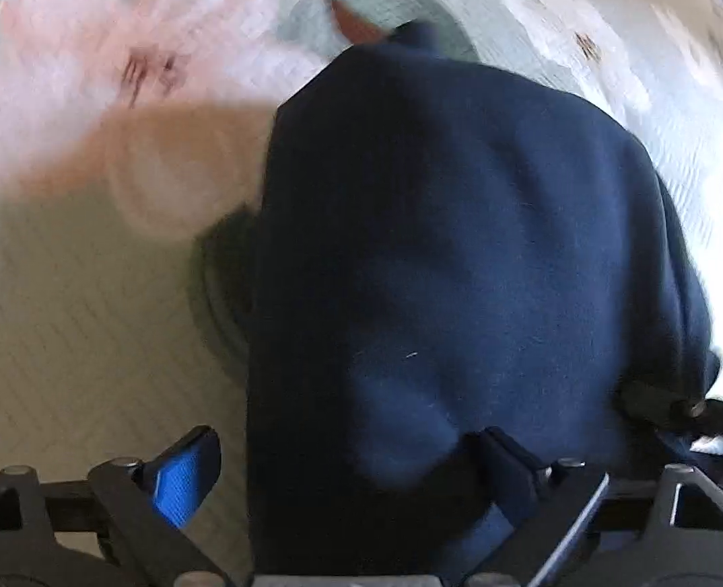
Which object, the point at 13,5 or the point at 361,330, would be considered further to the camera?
the point at 13,5

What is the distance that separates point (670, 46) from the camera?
58.0 cm

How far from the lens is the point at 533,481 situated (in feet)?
0.339

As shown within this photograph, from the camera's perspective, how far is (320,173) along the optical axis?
0.479 ft

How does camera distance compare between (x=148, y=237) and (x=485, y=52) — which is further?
(x=485, y=52)

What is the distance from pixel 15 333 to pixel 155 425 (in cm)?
7.0

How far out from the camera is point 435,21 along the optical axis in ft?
1.060

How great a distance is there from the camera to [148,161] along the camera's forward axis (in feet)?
0.695

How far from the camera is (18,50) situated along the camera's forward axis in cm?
19.8

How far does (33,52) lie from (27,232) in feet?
0.359

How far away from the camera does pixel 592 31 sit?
0.453 meters

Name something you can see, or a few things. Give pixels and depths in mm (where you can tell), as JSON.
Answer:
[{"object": "floral bedspread", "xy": [16, 311], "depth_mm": 169}, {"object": "dark navy garment", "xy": [460, 271]}]

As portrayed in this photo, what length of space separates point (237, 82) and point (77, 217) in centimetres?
11.0

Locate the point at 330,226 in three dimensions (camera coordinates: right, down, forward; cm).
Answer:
(-0.9, -1.9, 14.2)

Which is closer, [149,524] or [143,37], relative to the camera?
[149,524]

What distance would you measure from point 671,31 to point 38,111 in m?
0.849

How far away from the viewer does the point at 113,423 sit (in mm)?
175

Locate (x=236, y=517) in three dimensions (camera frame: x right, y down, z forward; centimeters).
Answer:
(-5.0, 9.0, 18.4)
